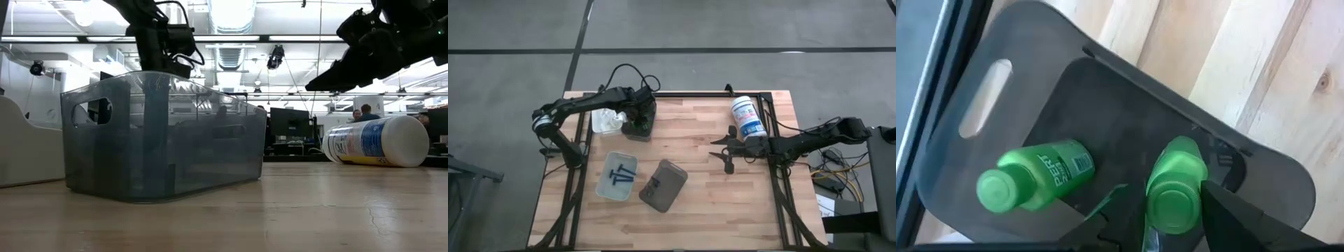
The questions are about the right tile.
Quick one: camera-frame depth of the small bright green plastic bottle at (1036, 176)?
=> 13.9 cm
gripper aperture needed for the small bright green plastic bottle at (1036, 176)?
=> 3.6 cm
